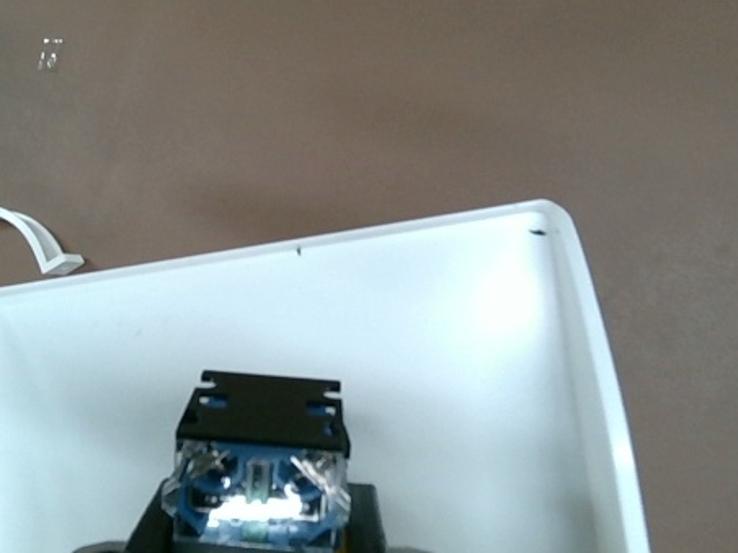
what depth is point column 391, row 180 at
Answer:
The range from the camera to point column 391, row 180 is 46.5 cm.
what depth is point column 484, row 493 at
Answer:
The range from the camera to point column 484, row 493 is 23.8 cm.
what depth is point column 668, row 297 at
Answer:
The range from the camera to point column 668, row 297 is 42.1 cm.
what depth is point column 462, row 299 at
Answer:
The range from the camera to point column 462, row 299 is 24.4 cm.
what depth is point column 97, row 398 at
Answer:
The range from the camera to point column 97, row 398 is 26.2 cm.
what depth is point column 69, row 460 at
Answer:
The range from the camera to point column 69, row 460 is 26.2 cm.
